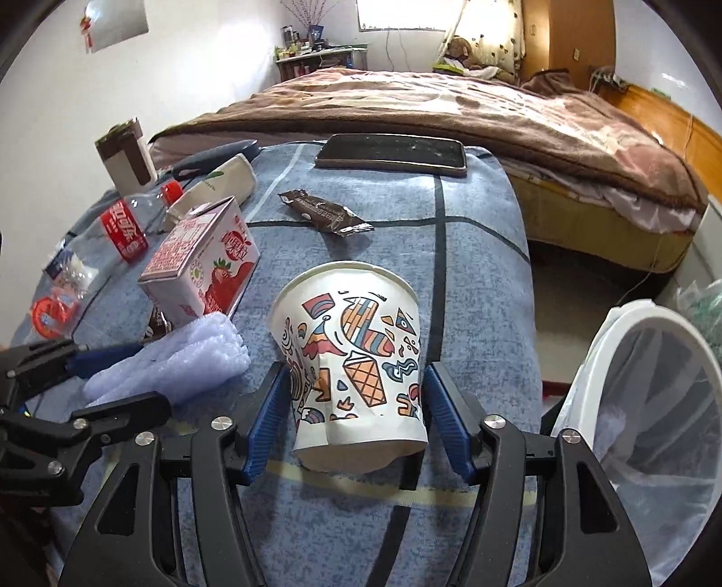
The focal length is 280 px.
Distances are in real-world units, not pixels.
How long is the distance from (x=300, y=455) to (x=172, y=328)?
0.116m

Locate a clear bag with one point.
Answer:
(649, 406)

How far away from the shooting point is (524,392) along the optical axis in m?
0.106

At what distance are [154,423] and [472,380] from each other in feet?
0.490

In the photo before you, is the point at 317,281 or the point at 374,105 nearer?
the point at 317,281

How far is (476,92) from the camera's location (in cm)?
89.1

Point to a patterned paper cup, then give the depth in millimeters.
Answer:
[357,351], 95 millimeters

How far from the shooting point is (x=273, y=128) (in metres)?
0.555

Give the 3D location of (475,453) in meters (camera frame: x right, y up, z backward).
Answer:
(0.035, -0.043, -0.065)

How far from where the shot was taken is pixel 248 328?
0.489 feet

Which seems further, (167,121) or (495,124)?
(167,121)

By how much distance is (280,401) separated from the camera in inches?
4.00

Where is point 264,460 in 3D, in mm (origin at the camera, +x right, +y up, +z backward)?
(-28, -51, -75)

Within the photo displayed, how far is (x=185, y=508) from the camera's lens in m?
0.085

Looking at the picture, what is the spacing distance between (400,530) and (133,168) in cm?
48.5

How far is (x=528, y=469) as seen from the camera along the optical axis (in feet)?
0.196

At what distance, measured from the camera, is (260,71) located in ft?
5.227

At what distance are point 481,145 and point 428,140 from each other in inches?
12.43

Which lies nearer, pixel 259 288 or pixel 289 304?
pixel 289 304
